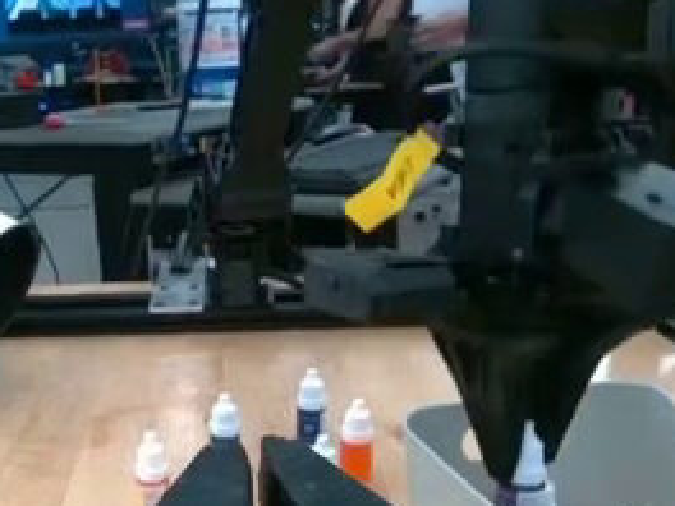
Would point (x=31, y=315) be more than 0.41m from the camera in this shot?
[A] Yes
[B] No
A
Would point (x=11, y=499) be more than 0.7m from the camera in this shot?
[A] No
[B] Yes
A
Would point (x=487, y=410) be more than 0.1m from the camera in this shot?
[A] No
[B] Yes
B
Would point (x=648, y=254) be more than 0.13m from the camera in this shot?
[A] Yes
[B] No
A
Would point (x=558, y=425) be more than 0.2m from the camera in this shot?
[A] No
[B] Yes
B
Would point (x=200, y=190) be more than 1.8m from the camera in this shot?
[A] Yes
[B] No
B
